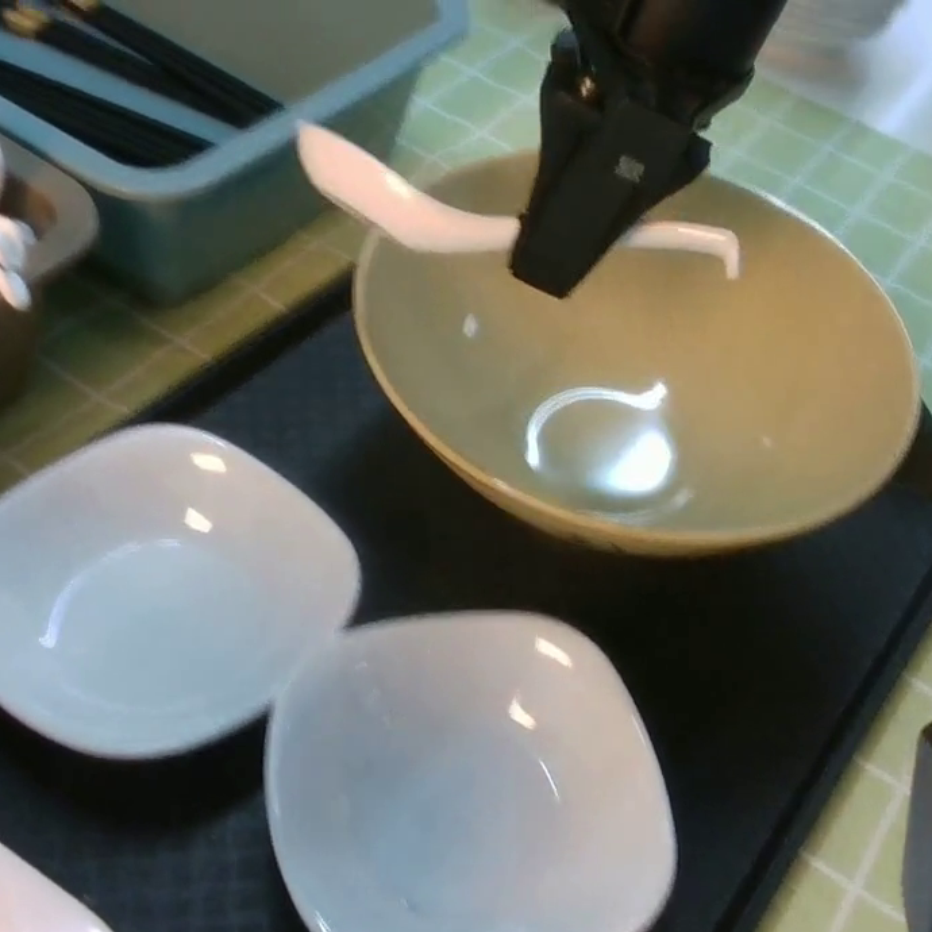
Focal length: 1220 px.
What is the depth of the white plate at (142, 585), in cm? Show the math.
True size ≈ 12.6 cm
Opposite edges: (19, 719), (259, 462)
Size in pixels = sqrt((259 - 19)^2 + (719 - 462)^2) = 352 px
Distance = focal length * true size / size in pixels = 1220 * 12.6 / 352 = 43.7 cm
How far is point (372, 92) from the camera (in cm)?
54.6
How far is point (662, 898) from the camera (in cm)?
37.6
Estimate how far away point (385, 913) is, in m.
0.374
